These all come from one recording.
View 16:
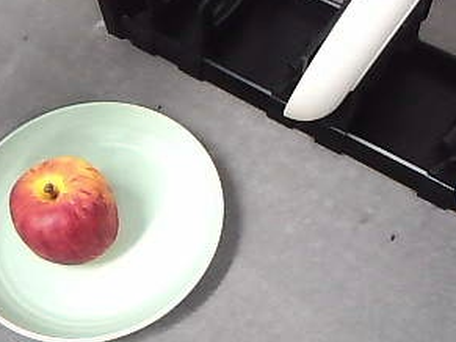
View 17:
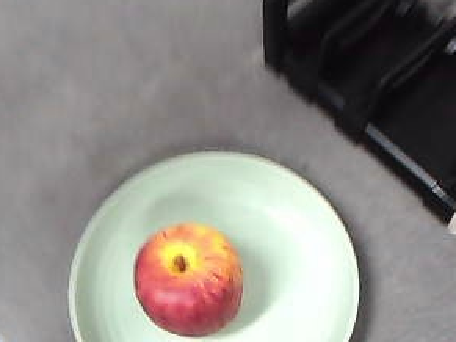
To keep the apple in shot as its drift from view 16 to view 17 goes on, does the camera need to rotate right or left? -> right
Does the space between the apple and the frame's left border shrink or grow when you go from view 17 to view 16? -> shrink
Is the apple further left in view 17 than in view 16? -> no
